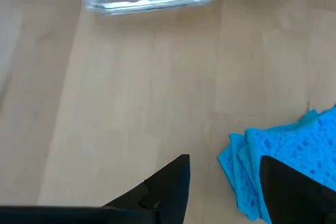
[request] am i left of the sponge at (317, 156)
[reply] Yes.
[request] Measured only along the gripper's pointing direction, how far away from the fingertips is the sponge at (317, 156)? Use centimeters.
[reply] ~3.1 centimeters.
